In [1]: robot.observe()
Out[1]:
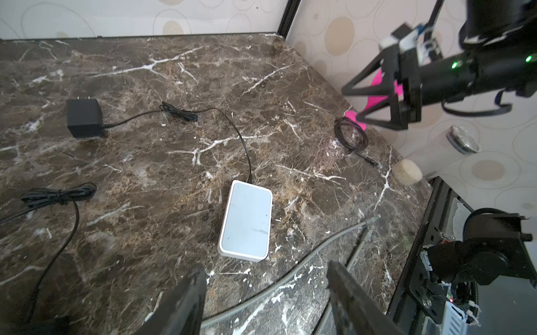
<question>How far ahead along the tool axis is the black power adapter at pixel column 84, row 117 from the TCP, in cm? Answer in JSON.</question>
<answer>{"result_cm": 21.0}</answer>
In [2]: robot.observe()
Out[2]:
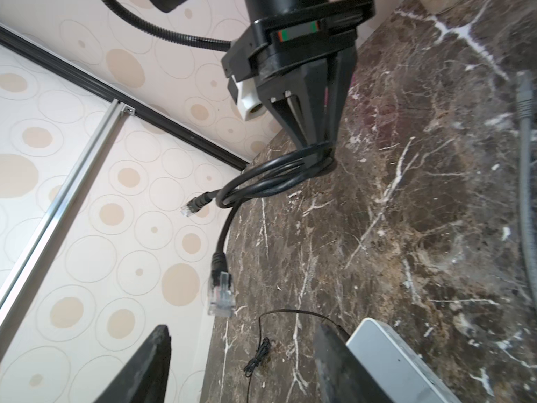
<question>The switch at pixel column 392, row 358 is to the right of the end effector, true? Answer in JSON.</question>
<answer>{"result": true}</answer>
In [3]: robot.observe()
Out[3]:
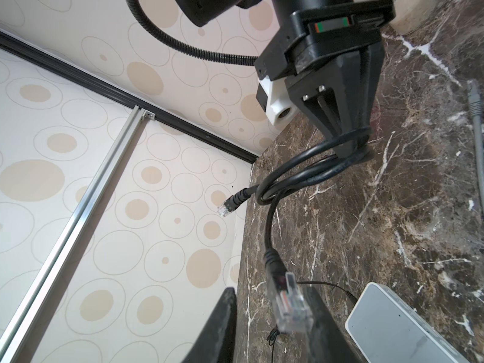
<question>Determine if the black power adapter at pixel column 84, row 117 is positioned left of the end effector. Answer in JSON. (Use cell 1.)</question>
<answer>{"result": true}</answer>
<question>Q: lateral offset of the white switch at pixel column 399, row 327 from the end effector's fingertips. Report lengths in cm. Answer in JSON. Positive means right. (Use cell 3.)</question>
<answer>{"right_cm": 13.5}</answer>
